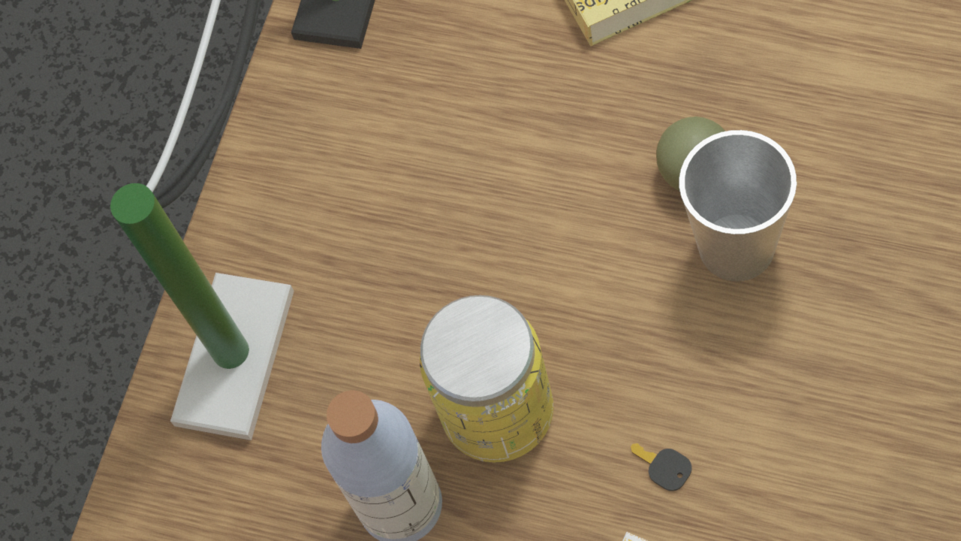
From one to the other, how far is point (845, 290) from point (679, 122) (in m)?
0.170

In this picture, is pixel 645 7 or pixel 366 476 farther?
pixel 645 7

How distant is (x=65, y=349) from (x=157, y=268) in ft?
4.193

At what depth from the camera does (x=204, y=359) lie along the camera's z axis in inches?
52.58

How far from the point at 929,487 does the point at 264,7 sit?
5.112ft

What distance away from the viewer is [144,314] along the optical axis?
240.5 centimetres

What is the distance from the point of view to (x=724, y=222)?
134.1 cm

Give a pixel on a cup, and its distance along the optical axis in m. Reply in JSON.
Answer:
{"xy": [737, 198], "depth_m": 1.325}

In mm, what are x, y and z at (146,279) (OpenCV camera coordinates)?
(-445, 12, 2426)

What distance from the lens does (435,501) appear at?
1.256 meters

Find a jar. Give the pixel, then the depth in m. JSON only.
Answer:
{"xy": [486, 378], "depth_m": 1.185}

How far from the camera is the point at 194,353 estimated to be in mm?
1338

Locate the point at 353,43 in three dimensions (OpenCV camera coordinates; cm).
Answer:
(-10.0, -17.9, 143.9)

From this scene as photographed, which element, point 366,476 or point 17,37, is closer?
point 366,476

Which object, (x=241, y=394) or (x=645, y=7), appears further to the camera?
(x=645, y=7)

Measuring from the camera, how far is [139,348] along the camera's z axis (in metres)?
2.386

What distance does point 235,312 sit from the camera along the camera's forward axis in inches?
53.08

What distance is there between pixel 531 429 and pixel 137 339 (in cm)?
123.5

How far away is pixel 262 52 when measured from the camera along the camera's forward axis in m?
1.456
